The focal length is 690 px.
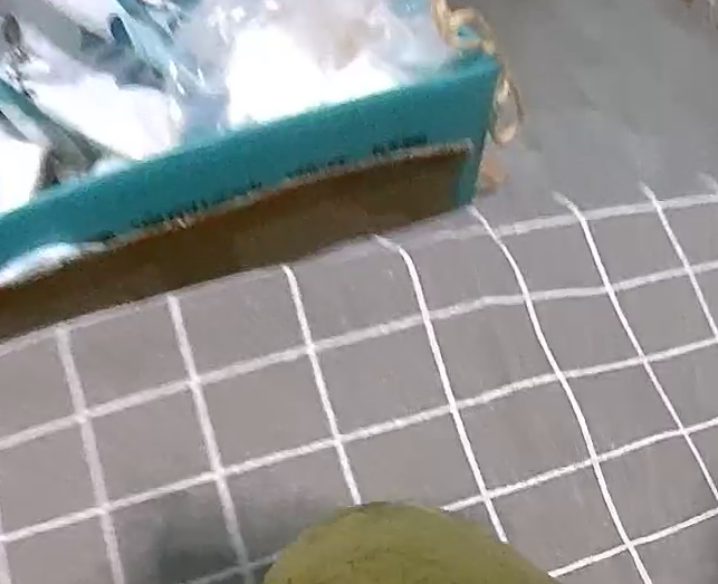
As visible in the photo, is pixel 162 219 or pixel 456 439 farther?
pixel 162 219

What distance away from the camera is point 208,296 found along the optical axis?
0.756ft

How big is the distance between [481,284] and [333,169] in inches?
7.28

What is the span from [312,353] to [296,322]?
1.2 cm

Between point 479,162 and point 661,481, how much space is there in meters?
0.301

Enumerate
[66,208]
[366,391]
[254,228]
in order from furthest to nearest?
[254,228] > [66,208] > [366,391]

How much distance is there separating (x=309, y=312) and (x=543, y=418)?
8.8 centimetres

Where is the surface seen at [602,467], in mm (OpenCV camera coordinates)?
(83, 58, 217)

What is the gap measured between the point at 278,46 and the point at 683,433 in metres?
0.327

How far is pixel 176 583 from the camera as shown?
193mm

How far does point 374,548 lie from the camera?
0.093 meters

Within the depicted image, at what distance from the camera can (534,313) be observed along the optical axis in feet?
0.801

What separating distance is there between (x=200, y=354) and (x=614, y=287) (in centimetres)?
16.0

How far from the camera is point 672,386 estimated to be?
23.9cm

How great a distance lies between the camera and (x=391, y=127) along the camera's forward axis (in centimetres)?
40.6

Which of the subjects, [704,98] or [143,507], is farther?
[704,98]

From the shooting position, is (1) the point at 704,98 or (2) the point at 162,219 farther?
(1) the point at 704,98

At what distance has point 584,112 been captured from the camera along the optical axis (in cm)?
104.8

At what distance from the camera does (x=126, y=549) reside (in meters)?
0.199

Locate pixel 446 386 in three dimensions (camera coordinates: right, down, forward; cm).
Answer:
(3.0, 3.2, 23.1)

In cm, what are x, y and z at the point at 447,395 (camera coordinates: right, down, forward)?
(3.0, 3.5, 23.0)

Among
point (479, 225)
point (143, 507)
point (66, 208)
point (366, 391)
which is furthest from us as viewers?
point (66, 208)

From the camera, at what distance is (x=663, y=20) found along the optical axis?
1356mm
